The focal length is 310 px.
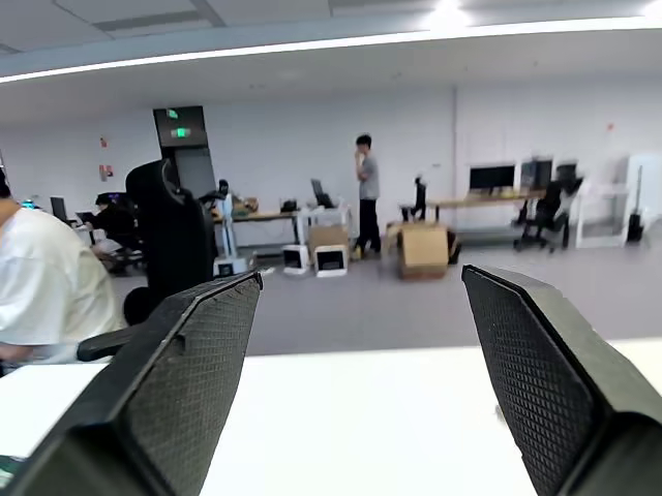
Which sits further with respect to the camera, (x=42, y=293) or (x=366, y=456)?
(x=42, y=293)

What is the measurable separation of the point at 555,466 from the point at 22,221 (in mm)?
1294

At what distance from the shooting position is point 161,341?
58 millimetres

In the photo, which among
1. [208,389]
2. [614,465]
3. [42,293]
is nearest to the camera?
[614,465]

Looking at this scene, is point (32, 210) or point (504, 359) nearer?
point (504, 359)

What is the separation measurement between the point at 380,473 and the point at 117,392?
0.343 meters

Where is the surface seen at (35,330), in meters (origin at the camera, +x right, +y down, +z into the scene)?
(-0.877, 0.186, 0.889)

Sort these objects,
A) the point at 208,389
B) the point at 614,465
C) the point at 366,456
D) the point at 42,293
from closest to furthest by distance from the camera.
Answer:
the point at 614,465
the point at 208,389
the point at 366,456
the point at 42,293

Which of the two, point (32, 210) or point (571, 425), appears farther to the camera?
point (32, 210)

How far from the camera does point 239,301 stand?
8.5cm

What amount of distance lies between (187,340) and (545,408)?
0.071 m

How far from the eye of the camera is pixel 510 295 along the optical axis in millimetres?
72

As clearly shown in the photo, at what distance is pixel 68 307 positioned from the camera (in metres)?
0.928

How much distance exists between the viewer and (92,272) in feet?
3.199

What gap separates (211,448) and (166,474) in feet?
0.047

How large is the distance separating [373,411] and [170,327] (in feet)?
1.306

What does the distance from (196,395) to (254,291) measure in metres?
0.037

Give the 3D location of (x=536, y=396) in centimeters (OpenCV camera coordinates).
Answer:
(3.9, 2.6, 6.3)

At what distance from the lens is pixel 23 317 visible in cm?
87.4

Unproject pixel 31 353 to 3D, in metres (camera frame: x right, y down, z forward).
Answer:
(-0.873, 0.249, 0.872)

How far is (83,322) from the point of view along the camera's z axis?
950mm

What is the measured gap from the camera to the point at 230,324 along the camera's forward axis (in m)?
0.078

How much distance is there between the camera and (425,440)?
0.360m
